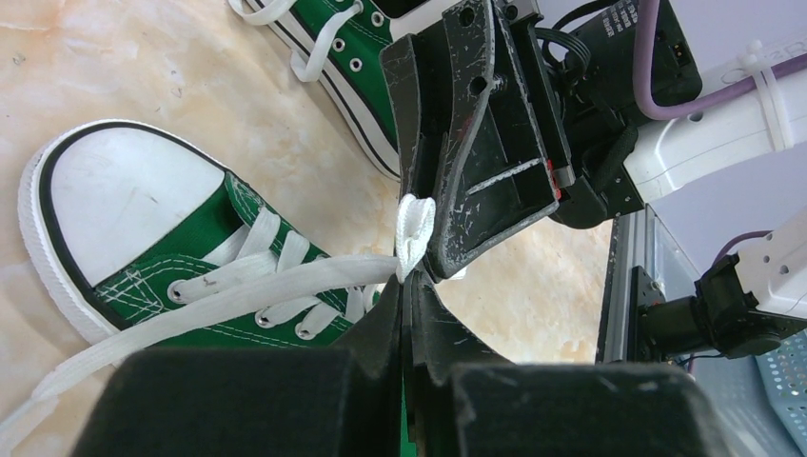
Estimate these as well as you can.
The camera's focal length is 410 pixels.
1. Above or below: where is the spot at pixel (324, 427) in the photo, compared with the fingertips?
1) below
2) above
1
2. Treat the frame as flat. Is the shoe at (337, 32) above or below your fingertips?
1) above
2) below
1
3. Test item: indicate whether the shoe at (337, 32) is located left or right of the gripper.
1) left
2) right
1
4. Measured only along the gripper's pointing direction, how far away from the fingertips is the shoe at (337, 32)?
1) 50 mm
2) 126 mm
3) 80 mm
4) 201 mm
4
